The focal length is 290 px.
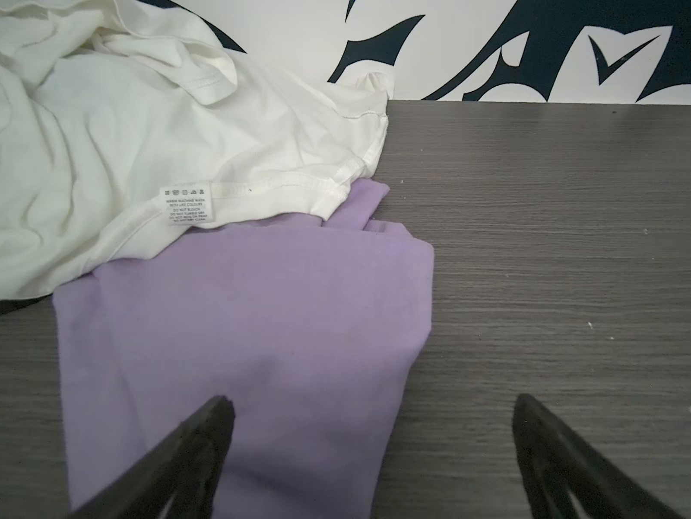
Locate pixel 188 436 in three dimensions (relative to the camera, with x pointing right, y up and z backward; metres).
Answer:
(-0.038, -0.040, -0.076)

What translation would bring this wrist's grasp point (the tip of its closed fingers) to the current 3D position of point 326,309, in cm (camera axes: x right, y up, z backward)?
(-1.6, 2.2, -6.3)

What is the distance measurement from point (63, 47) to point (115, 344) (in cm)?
20.7

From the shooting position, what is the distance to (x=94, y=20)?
8.93 inches

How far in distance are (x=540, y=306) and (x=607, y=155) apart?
0.215 m

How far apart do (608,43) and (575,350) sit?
1.290ft

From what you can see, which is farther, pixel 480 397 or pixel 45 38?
pixel 45 38

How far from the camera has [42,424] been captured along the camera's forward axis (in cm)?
17.0

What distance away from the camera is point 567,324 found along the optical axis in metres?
0.177

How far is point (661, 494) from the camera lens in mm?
126

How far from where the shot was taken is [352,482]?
127mm

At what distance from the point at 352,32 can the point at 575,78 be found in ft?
0.994

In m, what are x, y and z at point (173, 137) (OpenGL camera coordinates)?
(-0.123, 0.083, -0.217)

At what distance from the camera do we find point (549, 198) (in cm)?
24.4

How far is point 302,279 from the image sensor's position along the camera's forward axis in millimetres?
173

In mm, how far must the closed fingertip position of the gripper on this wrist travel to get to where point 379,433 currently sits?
46

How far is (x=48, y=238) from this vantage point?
0.653 ft

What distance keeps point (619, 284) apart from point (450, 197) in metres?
0.136

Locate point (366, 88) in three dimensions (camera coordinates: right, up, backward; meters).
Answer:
(0.028, 0.211, -0.372)

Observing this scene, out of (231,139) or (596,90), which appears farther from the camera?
(596,90)

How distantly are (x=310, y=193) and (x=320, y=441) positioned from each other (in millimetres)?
158

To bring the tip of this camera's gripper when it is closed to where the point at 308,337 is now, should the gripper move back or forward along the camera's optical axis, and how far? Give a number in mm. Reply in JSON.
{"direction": "forward", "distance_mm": 52}

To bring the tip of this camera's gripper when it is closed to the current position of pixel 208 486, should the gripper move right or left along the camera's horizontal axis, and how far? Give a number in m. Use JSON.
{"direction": "left", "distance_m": 0.043}

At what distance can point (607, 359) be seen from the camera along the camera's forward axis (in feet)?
0.534

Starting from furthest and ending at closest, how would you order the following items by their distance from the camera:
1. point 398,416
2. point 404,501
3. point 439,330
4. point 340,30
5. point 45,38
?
point 340,30 → point 45,38 → point 439,330 → point 398,416 → point 404,501

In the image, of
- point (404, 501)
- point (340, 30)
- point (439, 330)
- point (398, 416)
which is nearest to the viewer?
point (404, 501)

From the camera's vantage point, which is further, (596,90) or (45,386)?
(596,90)
